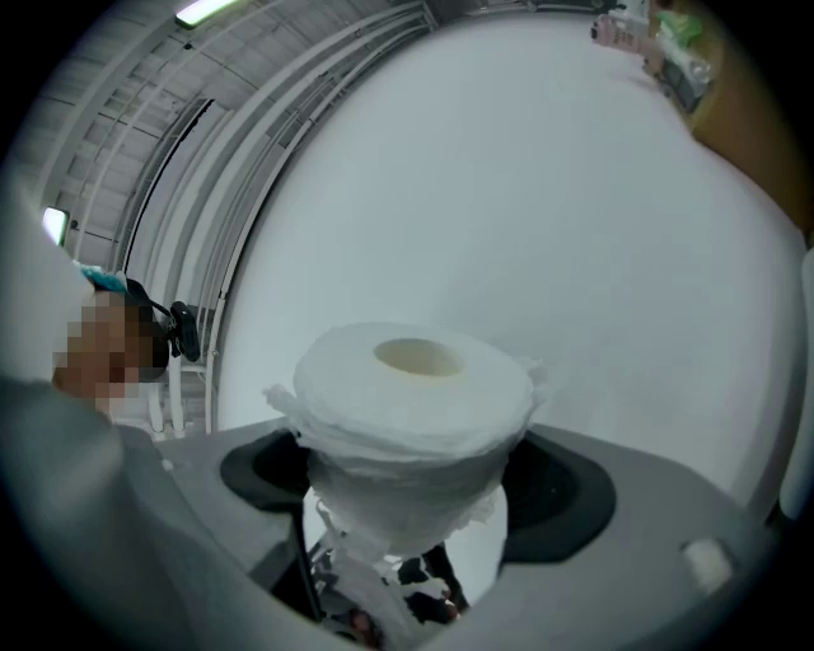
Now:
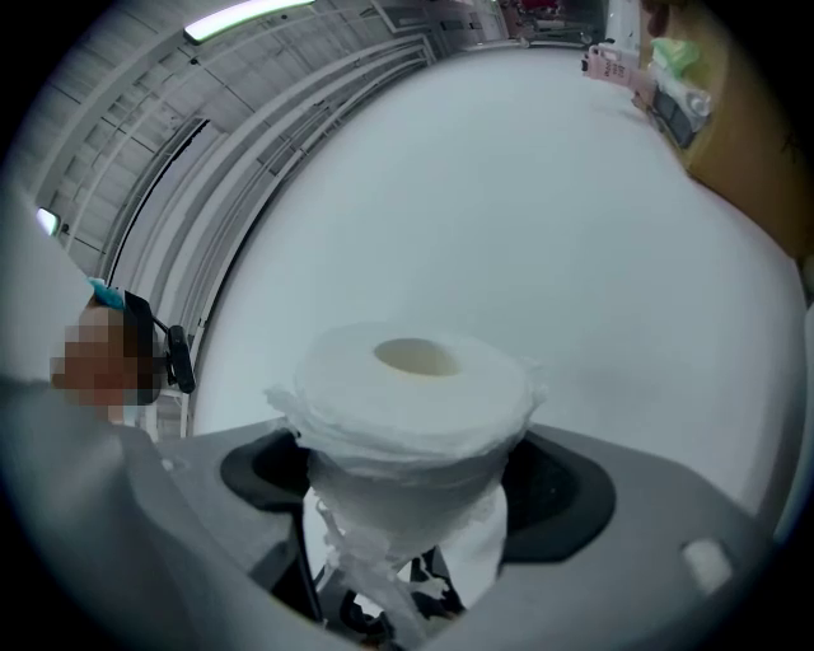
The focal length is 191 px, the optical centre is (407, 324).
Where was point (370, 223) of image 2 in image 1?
[400, 173]
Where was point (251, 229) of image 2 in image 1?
[263, 203]
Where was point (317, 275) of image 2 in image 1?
[349, 224]
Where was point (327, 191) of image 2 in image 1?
[346, 153]
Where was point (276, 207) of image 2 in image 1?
[290, 178]
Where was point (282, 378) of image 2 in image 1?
[320, 321]
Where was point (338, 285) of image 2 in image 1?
[374, 228]
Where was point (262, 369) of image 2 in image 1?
[296, 319]
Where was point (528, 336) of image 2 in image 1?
[557, 250]
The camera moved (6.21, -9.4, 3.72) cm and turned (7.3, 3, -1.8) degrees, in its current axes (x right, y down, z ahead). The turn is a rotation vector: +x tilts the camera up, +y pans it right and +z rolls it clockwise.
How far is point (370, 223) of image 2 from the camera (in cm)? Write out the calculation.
Match in image 1: (400, 173)
Lens distortion: too large to triangulate
Depth ~ 45.9 cm
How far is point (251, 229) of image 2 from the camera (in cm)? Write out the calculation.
Match in image 1: (263, 203)
Lens distortion: too large to triangulate
Depth ~ 118.9 cm
